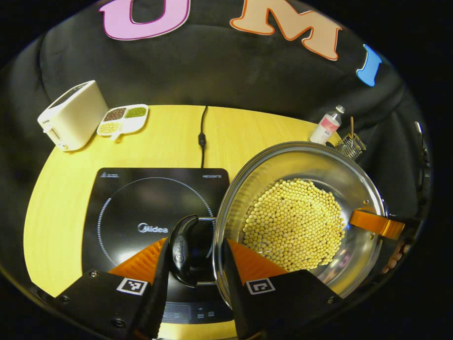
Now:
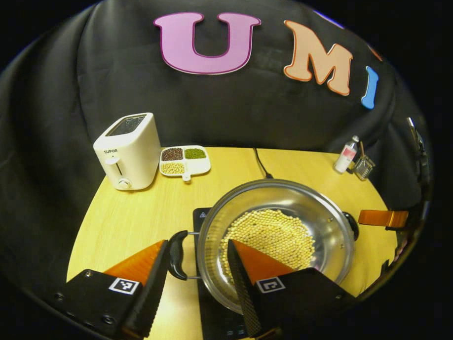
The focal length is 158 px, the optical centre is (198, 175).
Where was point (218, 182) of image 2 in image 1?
[147, 140]
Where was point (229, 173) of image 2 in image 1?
[162, 132]
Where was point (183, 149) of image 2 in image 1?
[127, 108]
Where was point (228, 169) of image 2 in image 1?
[164, 127]
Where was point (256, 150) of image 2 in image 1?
[208, 108]
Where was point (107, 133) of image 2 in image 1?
[52, 105]
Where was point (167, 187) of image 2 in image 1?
[100, 146]
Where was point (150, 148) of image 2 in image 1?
[84, 113]
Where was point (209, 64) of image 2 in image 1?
[148, 29]
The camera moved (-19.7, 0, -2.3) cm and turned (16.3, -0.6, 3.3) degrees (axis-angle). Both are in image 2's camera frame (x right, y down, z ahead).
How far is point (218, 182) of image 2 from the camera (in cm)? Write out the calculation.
In image 1: (147, 140)
Lens distortion: too large to triangulate
Depth ≈ 44.0 cm
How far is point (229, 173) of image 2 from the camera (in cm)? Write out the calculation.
In image 1: (162, 132)
Lens distortion: too large to triangulate
Depth ≈ 47.3 cm
